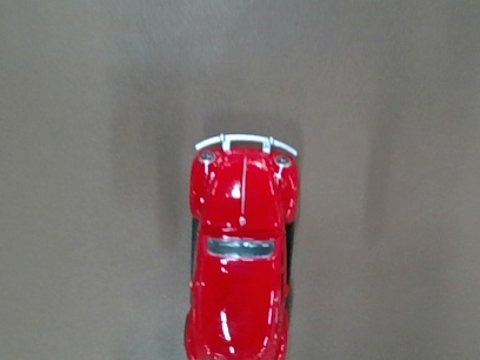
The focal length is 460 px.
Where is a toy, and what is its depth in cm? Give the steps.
Pixel: (245, 175)
Opposite edges: (191, 261), (289, 264)
Span in the image = sqrt((289 - 191)^2 + (264 - 261)^2) = 98 px
Physical span: about 4.0 cm
Distance from the camera = focal length * physical span / span in the image = 460 * 4.0 / 98 = 18.8 cm
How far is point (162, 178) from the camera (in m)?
0.205
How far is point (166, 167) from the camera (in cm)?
20.4
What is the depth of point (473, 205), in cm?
21.2
